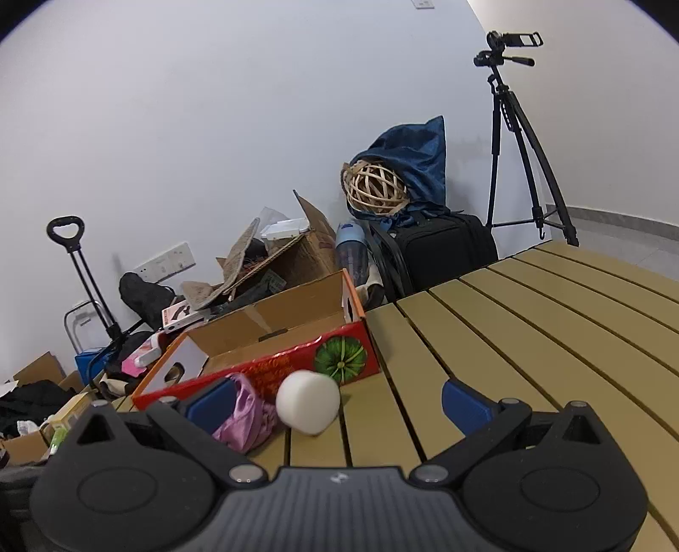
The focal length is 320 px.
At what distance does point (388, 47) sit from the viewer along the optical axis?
2.847ft

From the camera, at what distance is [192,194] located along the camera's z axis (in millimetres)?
981

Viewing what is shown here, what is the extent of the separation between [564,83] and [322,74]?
132.6 centimetres

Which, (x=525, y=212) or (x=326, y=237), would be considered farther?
(x=525, y=212)

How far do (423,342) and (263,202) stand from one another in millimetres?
834

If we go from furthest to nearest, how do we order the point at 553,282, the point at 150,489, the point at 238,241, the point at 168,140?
1. the point at 168,140
2. the point at 238,241
3. the point at 553,282
4. the point at 150,489

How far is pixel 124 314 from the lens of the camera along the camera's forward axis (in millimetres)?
1077

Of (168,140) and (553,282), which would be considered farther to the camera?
(168,140)

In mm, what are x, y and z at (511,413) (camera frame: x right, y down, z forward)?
(49, 31, 78)

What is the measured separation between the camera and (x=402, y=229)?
82.8 centimetres

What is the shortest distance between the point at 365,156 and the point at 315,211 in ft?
0.88

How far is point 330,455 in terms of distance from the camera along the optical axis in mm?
265

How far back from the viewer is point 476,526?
0.130 ft

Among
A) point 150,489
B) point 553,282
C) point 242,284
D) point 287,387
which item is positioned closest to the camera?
point 150,489

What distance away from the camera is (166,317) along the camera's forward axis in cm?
73.2

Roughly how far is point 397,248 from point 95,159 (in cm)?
122.7

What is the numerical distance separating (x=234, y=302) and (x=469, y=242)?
554mm

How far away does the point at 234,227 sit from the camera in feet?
3.40

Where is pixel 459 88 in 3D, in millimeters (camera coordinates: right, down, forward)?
(458, -837, 936)

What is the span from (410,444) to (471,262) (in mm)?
585

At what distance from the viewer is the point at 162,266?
1.04m

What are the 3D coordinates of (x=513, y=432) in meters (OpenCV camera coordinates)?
(0.046, 0.033, 0.070)

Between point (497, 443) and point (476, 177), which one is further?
point (476, 177)
